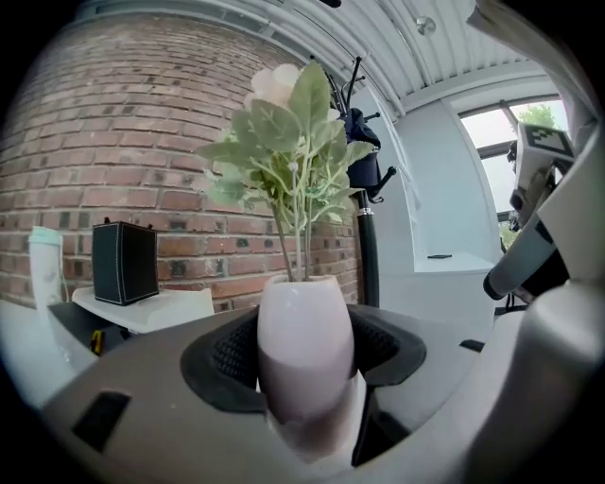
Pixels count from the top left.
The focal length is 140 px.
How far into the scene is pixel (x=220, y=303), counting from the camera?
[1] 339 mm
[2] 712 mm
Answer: [1] 339 mm
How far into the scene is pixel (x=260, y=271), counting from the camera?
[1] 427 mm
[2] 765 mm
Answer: [1] 427 mm
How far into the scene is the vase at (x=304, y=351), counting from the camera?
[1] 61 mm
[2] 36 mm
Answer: [1] 61 mm
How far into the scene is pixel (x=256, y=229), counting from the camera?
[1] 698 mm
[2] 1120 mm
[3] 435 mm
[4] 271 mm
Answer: [3] 435 mm
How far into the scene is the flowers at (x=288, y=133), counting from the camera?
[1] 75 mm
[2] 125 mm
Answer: [1] 75 mm
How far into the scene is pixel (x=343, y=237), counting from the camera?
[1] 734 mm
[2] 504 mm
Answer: [1] 734 mm
